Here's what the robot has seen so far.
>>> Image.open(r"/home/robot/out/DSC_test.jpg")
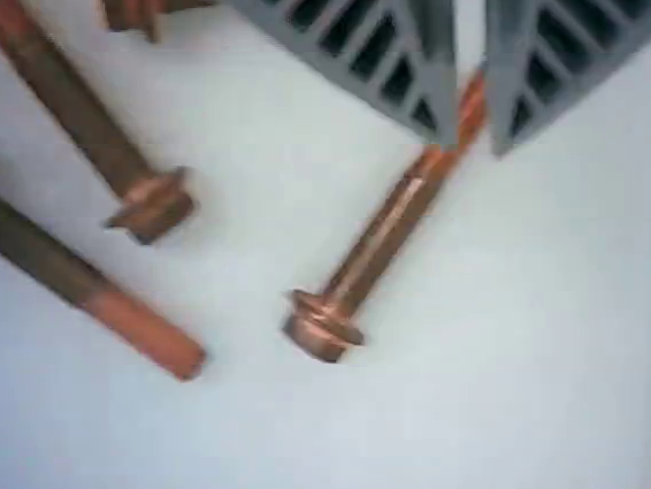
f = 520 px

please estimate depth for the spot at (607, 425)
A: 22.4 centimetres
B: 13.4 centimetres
A: 22.4 centimetres
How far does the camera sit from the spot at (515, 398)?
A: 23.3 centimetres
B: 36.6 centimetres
A: 23.3 centimetres
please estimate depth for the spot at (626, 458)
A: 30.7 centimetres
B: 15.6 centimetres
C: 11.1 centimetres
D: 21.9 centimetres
D: 21.9 centimetres
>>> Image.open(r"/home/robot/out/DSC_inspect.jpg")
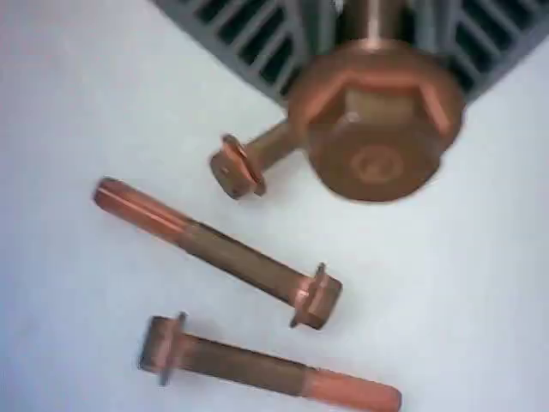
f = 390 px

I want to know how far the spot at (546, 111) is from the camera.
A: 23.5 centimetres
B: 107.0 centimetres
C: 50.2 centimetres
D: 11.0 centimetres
A: 23.5 centimetres
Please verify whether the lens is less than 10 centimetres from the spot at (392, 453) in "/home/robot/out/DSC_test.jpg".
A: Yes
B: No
B: No
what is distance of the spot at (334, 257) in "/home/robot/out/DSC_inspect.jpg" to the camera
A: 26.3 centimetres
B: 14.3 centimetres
A: 26.3 centimetres
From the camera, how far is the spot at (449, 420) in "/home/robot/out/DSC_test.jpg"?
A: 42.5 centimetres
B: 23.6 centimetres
B: 23.6 centimetres
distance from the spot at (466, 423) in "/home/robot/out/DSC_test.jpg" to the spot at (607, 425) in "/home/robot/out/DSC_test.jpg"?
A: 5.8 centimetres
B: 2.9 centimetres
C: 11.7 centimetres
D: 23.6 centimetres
A: 5.8 centimetres
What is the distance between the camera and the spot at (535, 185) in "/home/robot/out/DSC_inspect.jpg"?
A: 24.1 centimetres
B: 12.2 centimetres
A: 24.1 centimetres
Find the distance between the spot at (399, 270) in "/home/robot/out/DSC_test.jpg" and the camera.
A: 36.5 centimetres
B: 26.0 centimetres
B: 26.0 centimetres
